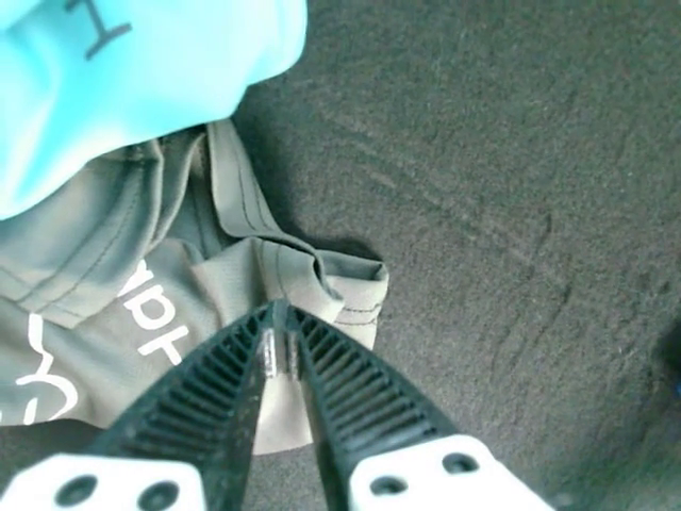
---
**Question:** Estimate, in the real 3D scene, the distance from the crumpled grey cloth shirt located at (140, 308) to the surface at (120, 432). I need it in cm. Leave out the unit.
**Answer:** 8.9

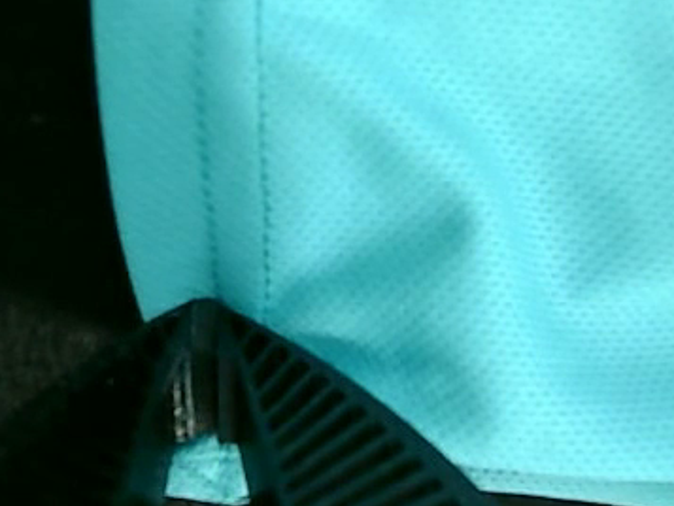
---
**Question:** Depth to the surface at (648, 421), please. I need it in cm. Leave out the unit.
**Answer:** 14.1

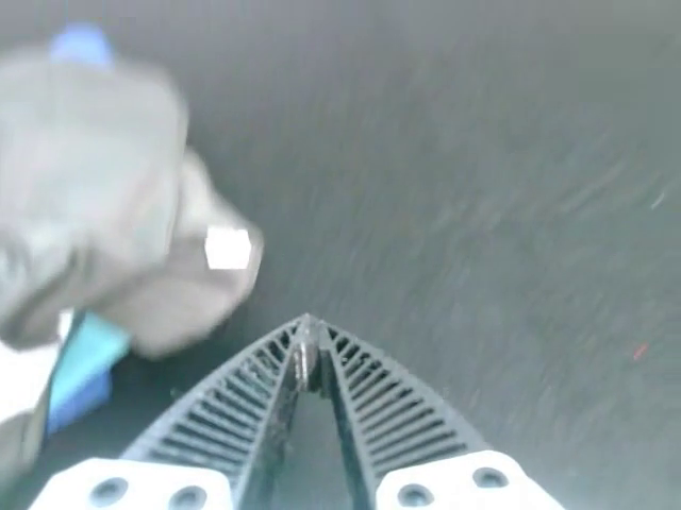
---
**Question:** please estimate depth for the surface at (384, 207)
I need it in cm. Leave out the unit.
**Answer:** 20.9

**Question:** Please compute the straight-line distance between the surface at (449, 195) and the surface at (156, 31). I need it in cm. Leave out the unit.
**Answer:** 20.3

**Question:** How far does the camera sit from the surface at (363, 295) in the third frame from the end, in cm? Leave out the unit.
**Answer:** 20.4

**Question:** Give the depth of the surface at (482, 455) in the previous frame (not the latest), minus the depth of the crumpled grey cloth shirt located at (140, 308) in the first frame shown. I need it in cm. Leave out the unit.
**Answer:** -2.6

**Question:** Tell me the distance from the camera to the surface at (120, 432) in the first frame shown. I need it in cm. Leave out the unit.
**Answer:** 8.1

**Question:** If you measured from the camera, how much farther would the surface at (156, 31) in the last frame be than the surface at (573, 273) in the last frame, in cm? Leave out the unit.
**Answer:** 9.5

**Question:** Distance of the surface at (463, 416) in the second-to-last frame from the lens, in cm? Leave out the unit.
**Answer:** 13.6

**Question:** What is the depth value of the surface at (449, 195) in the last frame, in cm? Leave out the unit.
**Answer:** 20.9

